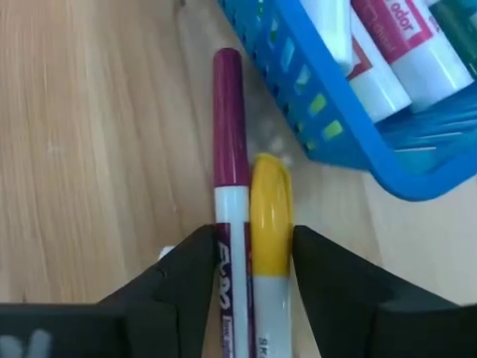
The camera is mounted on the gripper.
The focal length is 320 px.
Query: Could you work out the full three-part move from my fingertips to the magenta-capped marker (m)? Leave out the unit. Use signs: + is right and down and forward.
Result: -0.008, -0.033, 0.003
